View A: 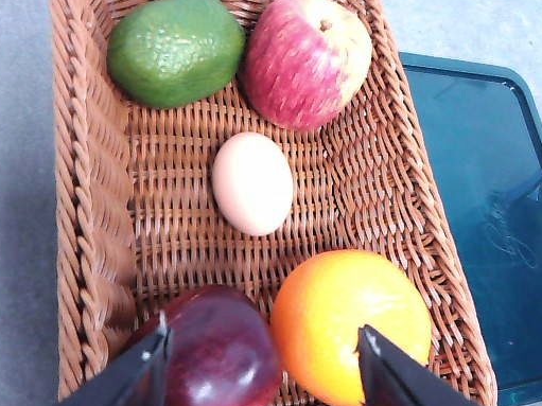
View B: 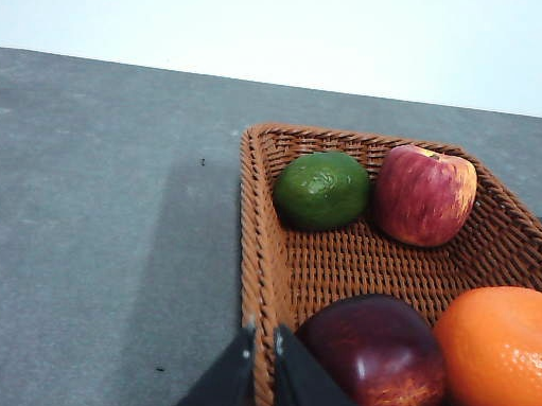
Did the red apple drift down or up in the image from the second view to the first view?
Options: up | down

up

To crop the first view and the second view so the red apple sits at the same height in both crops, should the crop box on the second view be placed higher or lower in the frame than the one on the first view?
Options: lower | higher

lower

